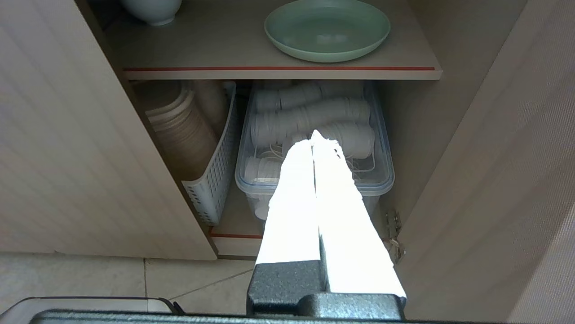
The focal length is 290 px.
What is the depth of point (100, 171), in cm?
45.1
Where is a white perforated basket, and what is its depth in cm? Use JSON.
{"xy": [206, 189], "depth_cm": 62.8}
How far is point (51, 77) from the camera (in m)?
0.32
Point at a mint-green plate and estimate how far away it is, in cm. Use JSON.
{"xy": [322, 30], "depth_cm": 51.8}
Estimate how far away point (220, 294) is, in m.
0.71
